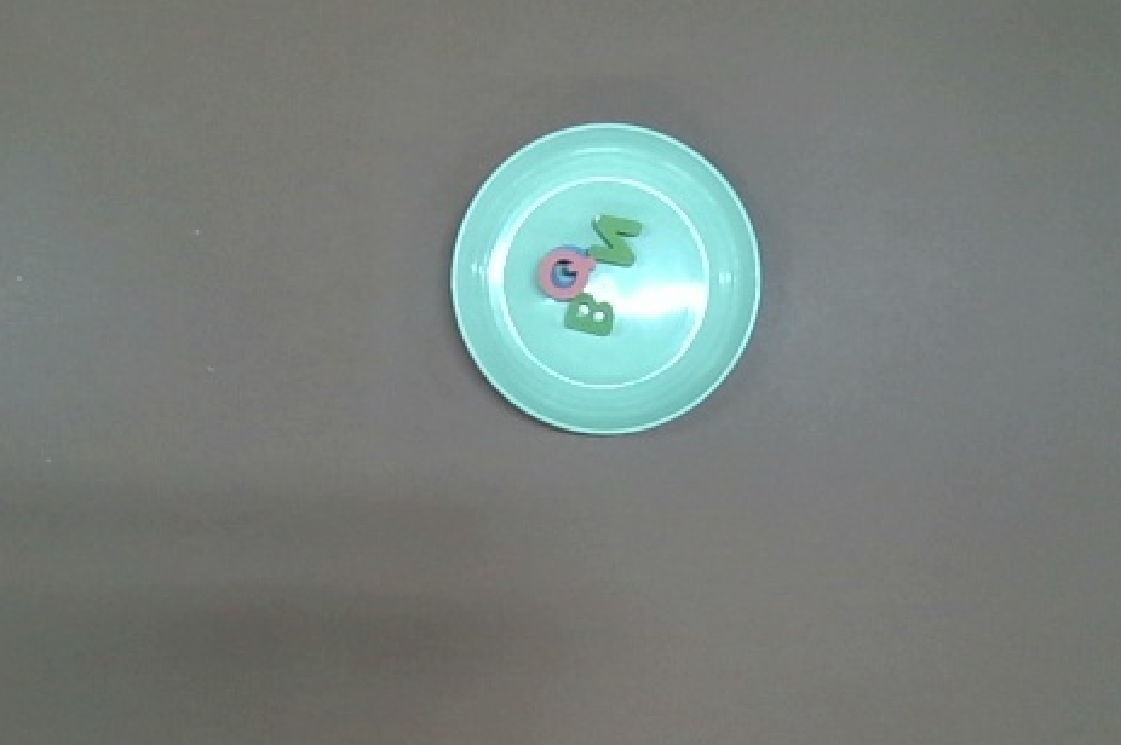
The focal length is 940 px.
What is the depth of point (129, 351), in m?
0.627
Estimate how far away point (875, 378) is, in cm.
63.0
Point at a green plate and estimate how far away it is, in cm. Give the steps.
Pixel: (606, 260)
Opposite edges: (497, 170), (714, 387)
Span in pixels = sqrt((714 - 497)**2 + (387 - 170)**2) = 307 px
Real span ~ 19.8 cm
Depth = focal length * real span / span in pixels = 940 * 19.8 / 307 = 60.6 cm
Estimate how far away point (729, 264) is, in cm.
61.0
